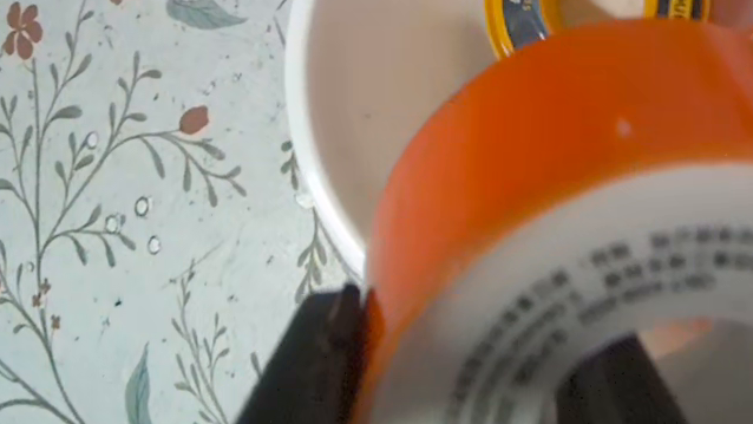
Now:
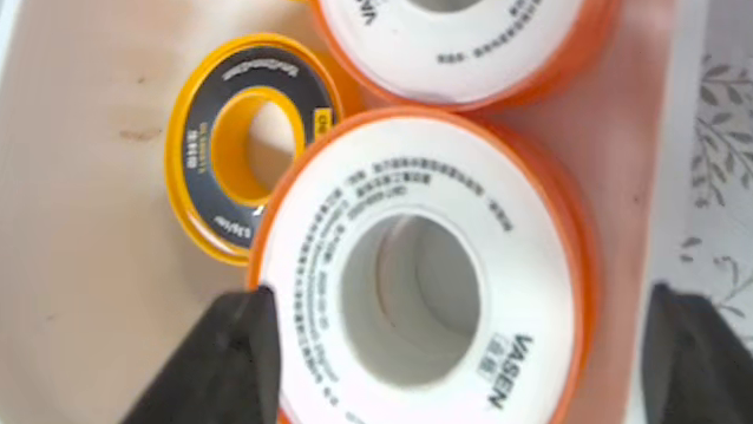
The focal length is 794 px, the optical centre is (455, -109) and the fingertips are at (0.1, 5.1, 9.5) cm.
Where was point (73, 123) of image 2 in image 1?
out of view
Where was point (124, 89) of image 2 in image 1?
out of view
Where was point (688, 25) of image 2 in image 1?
out of view
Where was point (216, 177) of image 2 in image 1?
[542, 18]
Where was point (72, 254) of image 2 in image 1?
[389, 58]
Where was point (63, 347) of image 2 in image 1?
[375, 145]
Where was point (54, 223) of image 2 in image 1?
[379, 22]
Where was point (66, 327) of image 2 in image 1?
[379, 127]
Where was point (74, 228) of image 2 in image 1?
[393, 32]
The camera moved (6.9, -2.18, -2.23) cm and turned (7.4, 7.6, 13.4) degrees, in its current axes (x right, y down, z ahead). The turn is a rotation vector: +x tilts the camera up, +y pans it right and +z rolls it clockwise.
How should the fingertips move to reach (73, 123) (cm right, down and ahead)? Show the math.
Same point in image 1: out of view, so can't triangulate
Depth ≈ 21.0 cm
Right of the camera ≈ -10.1 cm
Down from the camera ≈ 5.7 cm
From the fingertips = (right, down, depth) - fingertips = (-10.1, 5.7, 21.0) - (0.1, 5.1, 9.5) = (-10.2, 0.6, 11.5) cm
Between the fingers? no
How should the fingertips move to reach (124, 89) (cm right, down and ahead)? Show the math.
Same point in image 1: out of view, so can't triangulate
Depth ≈ 22.7 cm
Right of the camera ≈ -9.5 cm
Down from the camera ≈ 5.3 cm
From the fingertips = (right, down, depth) - fingertips = (-9.5, 5.3, 22.7) - (0.1, 5.1, 9.5) = (-9.6, 0.2, 13.2) cm
Between the fingers? no
